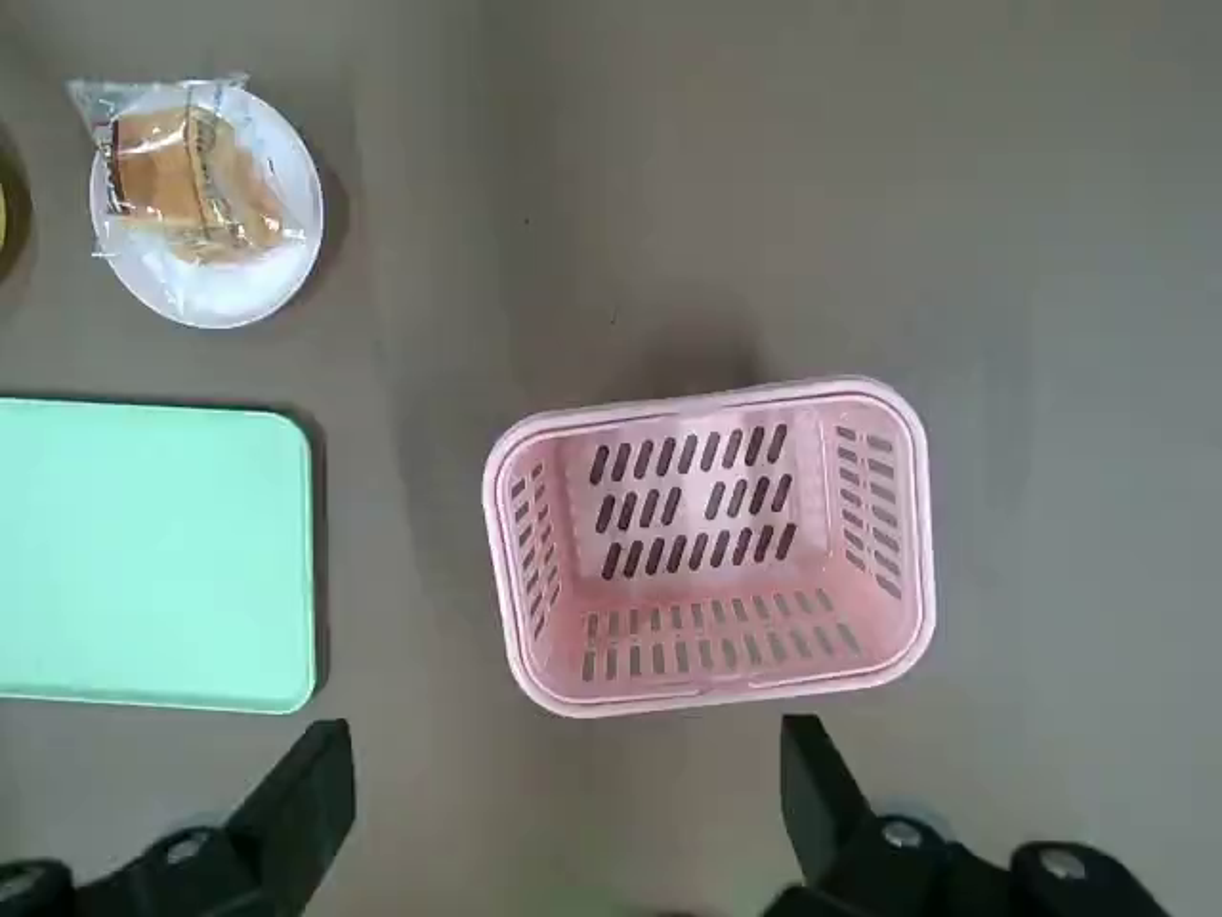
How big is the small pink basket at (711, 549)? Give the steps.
Physical size ~ 27.3 cm
Opposite edges: (497, 574), (928, 524)
Size in the image = sqrt((928 - 497)**2 + (574 - 524)**2) = 434 px
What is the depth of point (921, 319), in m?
0.582
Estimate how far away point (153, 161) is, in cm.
47.8
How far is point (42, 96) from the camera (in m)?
0.578
